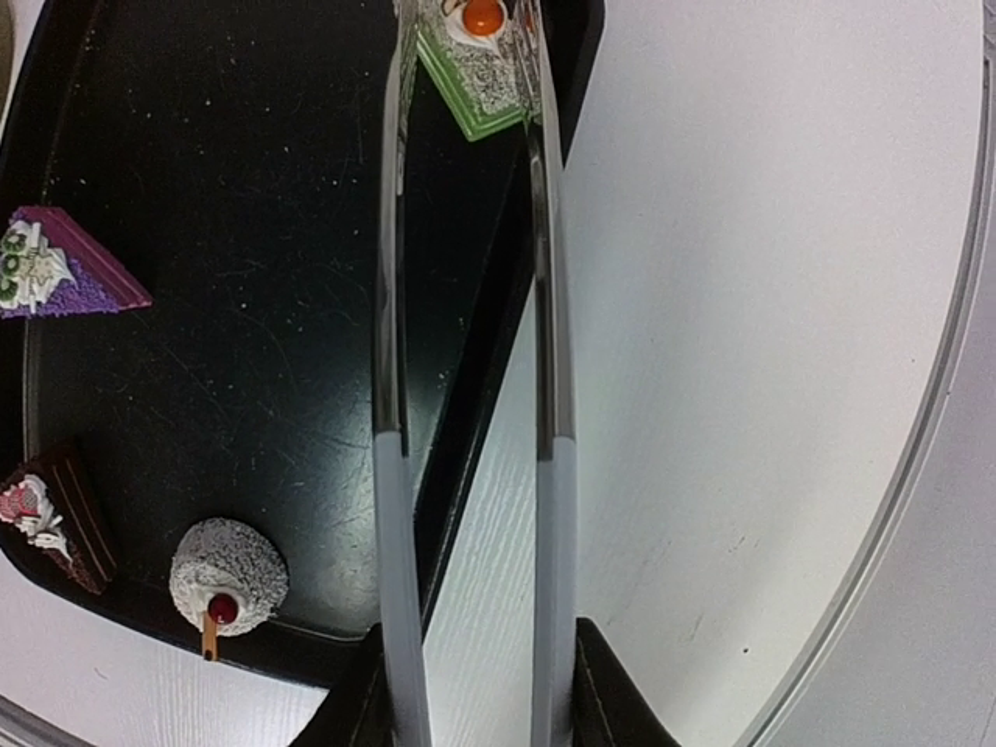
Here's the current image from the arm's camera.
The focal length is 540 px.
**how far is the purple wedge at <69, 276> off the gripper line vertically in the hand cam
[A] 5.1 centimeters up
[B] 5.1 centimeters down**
[A]

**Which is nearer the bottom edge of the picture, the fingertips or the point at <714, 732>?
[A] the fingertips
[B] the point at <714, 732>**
[B]

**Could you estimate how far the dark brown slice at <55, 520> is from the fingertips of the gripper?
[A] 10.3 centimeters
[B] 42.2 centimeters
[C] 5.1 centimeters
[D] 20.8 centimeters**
[D]

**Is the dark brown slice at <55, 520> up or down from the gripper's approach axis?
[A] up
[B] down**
[B]

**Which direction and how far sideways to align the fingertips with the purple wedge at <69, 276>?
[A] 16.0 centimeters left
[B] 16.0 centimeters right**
[A]

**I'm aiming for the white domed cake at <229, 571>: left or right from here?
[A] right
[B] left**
[B]

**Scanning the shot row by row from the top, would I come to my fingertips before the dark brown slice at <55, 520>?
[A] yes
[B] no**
[B]

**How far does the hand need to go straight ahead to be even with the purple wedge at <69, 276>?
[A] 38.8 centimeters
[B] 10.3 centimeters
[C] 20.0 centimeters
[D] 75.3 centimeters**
[B]

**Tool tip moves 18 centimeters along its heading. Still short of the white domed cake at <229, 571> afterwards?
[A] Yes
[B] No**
[B]

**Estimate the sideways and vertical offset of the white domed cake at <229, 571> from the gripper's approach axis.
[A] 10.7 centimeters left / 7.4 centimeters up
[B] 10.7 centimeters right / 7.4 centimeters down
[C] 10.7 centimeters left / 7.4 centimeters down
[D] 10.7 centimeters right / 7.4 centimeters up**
[C]

